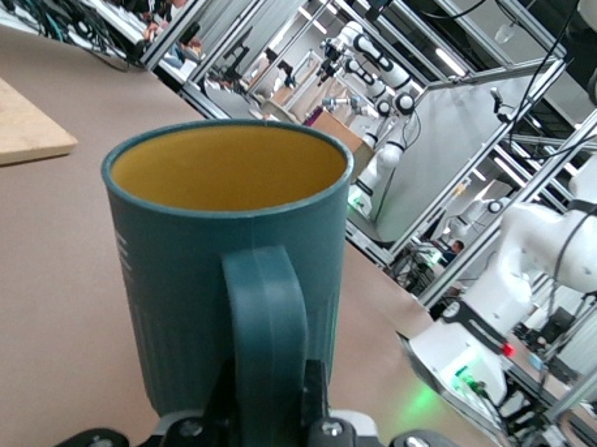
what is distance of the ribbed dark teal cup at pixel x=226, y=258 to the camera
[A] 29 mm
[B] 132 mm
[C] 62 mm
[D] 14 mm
B
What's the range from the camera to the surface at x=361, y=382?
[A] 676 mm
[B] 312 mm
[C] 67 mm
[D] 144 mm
A
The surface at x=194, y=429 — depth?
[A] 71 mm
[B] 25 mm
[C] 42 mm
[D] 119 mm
D
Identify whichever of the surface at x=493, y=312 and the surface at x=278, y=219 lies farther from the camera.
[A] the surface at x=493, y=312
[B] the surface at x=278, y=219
A
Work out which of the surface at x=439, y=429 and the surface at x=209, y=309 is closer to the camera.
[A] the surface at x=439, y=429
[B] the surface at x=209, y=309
B
